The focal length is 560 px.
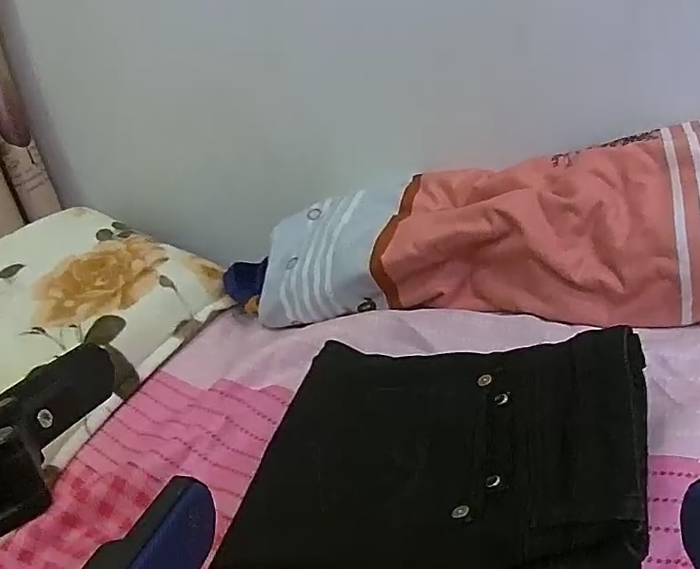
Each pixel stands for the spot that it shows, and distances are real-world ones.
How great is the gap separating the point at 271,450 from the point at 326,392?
6.1cm

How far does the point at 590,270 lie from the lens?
41.8 cm

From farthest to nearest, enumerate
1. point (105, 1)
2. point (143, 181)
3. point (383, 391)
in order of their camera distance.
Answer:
point (143, 181) → point (105, 1) → point (383, 391)

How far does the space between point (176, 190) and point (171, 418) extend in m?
0.441

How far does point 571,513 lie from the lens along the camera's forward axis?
23.5cm

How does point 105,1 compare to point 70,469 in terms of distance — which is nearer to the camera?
point 70,469

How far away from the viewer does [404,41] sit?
1.806ft

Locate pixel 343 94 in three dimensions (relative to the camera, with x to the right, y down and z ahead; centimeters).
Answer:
(-1.2, -21.8, 61.6)

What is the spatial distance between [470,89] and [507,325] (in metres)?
0.254

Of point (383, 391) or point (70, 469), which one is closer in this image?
point (383, 391)

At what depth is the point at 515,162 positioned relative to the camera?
1.834 feet

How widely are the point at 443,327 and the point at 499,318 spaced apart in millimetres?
50

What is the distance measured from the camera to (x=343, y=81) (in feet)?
1.997

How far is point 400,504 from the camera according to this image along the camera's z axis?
298 mm

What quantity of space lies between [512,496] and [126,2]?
790mm

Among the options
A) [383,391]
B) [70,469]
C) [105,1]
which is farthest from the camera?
[105,1]

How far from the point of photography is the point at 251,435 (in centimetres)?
43.9

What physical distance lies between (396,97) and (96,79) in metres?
0.526

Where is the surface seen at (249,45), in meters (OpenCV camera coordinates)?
(-0.133, -0.294, 0.640)

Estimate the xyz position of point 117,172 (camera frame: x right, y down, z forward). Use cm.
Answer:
(-39.8, -18.9, 87.5)

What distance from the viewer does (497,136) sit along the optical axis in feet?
1.825

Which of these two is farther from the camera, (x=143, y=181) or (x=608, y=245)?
(x=143, y=181)

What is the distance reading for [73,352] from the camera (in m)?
0.157
